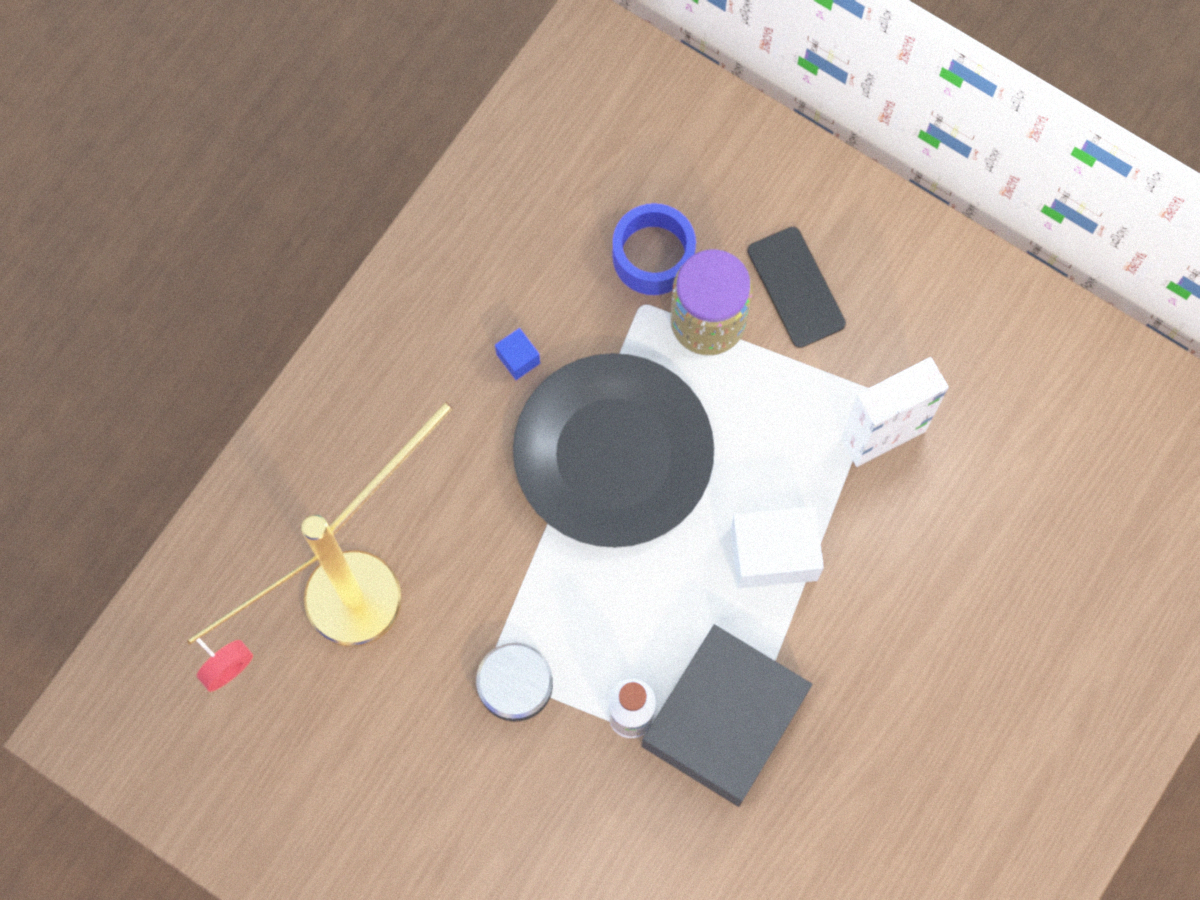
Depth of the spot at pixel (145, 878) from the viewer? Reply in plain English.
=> The distance between the lens and the spot at pixel (145, 878) is 3.0 meters.
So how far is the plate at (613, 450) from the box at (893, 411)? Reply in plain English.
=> distance from the plate at (613, 450) to the box at (893, 411) is roughly 0.3 meters
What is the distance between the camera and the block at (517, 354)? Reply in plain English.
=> Seen from the camera, the block at (517, 354) lies at a depth of 2.5 meters.
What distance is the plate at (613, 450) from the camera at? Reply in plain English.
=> From where the picture was taken, the plate at (613, 450) is about 2.5 meters away.
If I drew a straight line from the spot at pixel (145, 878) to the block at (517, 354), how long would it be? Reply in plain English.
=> The segment joining the spot at pixel (145, 878) and the block at (517, 354) has a length of 1.0 meters.
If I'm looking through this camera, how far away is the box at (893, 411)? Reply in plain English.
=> The distance between the lens and the box at (893, 411) is 2.4 meters.
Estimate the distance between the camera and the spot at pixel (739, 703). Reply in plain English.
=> The spot at pixel (739, 703) is at a depth of 2.4 meters.
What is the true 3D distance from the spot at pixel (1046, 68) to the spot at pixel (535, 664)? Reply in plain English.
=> In the real scene, the spot at pixel (1046, 68) and the spot at pixel (535, 664) are separated by 1.5 meters, point to point.
